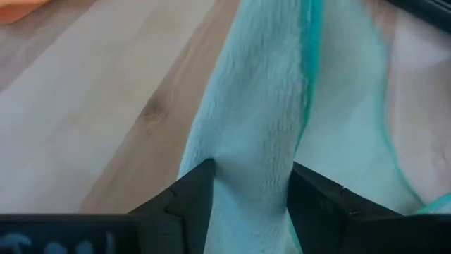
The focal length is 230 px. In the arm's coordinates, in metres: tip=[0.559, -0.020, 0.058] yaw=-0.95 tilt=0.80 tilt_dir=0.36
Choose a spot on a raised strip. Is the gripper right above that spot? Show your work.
Raised strip: at (254, 127)
Going straight down, the gripper lands at: (248, 167)
Gap right in the image ≈ -0.002 m
Gap up in the image ≈ 0.014 m
Image right, in the arm's axes = (cos(yaw), sin(yaw)) = (cos(-0.95), sin(-0.95)) = (0.582, -0.813)
Image up, in the arm's axes = (-sin(yaw), cos(yaw)) = (0.813, 0.582)
Move = gap right · image right + gap up · image up = -0.002 · (0.582, -0.813) + 0.014 · (0.813, 0.582) = (0.010, 0.010) m
Target = tip + move = (0.559, -0.020) + (0.010, 0.010) = (0.569, -0.010) m
Length of the move = √(0.010² + 0.010²) = 0.014 m
Lined up (within 0.02 m)? 0.014 < 0.02, so yes
